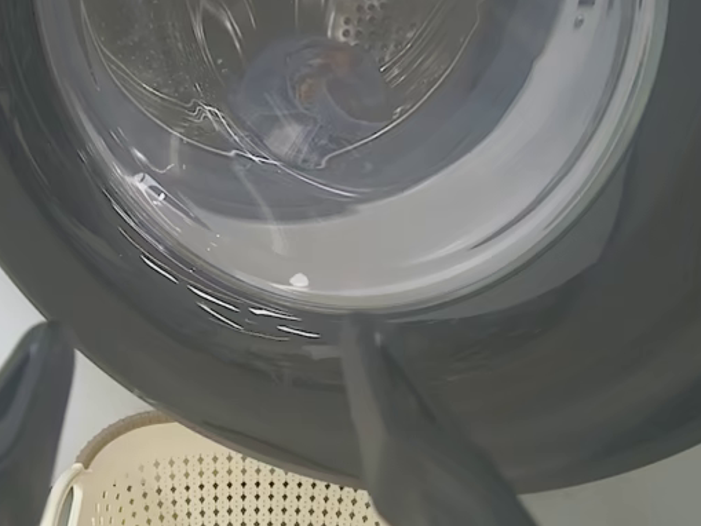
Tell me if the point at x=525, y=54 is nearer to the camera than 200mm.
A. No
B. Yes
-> A. No
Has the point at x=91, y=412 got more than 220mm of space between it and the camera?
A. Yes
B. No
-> A. Yes
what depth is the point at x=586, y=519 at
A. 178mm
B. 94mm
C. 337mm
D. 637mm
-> D. 637mm
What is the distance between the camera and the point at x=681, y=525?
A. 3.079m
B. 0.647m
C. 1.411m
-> B. 0.647m
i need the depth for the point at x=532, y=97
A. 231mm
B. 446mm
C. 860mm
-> B. 446mm
